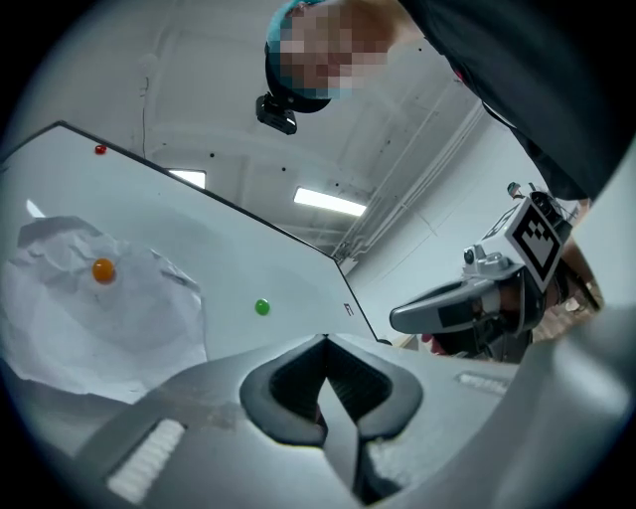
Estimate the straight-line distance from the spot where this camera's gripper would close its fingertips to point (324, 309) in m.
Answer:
0.370

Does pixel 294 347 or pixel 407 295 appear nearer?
pixel 294 347

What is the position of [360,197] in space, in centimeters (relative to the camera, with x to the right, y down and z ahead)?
(90.2, -133.1, 323.1)

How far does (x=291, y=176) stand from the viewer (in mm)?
2393

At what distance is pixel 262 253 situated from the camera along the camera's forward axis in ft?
1.305

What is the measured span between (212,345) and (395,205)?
3.509 m

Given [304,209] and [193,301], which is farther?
[304,209]

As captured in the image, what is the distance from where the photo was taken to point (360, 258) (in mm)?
3848

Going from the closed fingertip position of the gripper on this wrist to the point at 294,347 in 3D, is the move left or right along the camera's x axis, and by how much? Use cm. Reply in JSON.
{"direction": "left", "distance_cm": 2.4}

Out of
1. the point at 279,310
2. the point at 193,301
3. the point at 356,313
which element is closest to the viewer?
the point at 193,301

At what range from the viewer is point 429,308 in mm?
110

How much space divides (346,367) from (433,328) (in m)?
0.089

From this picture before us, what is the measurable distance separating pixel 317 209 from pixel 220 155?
6.576 ft

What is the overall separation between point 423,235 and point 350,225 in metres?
1.691

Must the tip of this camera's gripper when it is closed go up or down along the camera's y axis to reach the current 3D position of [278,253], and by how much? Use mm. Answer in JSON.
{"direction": "up", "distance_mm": 62}

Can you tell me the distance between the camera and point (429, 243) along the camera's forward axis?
102.07 inches

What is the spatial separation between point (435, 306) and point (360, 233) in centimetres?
350.7

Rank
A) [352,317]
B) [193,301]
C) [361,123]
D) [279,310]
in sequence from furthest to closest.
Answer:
[361,123] → [352,317] → [279,310] → [193,301]

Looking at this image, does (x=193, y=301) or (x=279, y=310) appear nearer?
(x=193, y=301)

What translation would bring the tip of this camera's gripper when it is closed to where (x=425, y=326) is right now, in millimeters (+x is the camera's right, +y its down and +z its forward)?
(86, 10, 1)

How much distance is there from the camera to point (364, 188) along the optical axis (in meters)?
3.072

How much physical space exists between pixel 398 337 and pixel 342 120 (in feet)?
13.911

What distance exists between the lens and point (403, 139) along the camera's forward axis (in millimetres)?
2472

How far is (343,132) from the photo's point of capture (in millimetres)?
2101

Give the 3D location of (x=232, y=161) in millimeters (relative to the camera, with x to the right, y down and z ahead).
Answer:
(-1325, -1413, 1843)

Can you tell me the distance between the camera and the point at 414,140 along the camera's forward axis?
2113 mm

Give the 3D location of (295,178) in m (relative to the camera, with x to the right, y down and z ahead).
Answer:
(-0.437, -1.357, 2.444)
